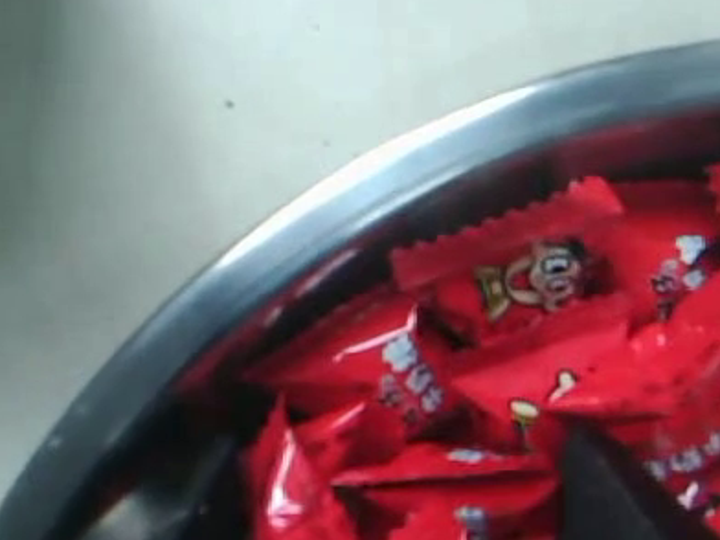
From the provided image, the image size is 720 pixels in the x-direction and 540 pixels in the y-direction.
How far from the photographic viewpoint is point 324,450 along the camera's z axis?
0.369 feet

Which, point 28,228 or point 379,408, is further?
point 28,228

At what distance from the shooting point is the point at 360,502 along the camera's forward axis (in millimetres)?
110

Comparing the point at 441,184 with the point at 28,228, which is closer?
the point at 441,184

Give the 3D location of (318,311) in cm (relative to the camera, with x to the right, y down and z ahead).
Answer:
(-0.5, 0.5, 11.6)

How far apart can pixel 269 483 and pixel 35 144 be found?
72mm

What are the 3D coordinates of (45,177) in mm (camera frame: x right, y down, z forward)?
(-49, -15, 146)

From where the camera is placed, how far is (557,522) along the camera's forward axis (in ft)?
0.371

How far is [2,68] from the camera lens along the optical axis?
14.6 centimetres

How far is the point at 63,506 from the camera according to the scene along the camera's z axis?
0.356 ft

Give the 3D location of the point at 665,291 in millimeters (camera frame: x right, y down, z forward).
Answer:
(42, 3, 122)

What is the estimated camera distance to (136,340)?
0.362 ft

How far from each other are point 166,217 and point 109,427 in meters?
0.045

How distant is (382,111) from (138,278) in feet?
0.155

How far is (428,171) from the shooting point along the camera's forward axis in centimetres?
10.9

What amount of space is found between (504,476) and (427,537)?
0.013m

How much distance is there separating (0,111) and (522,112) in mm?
85

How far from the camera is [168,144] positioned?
14.6 cm

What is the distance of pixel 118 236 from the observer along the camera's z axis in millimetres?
146

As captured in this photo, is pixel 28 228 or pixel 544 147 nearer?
pixel 544 147
